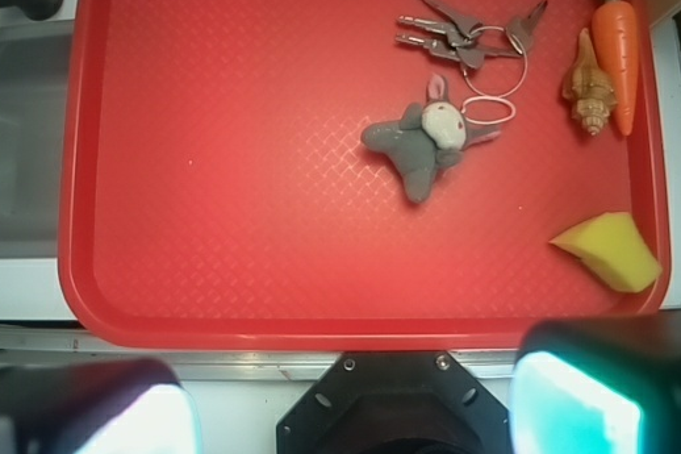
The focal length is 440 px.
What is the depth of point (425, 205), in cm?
30.1
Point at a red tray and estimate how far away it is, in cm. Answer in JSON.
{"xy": [222, 238], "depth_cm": 29.8}
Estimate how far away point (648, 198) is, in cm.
29.1
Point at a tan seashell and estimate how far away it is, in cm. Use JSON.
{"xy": [589, 83], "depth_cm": 28.3}
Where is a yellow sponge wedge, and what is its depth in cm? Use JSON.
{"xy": [610, 248], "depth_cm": 26.7}
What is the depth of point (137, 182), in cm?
30.1
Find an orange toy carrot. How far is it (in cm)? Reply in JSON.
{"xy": [615, 38], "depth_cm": 28.9}
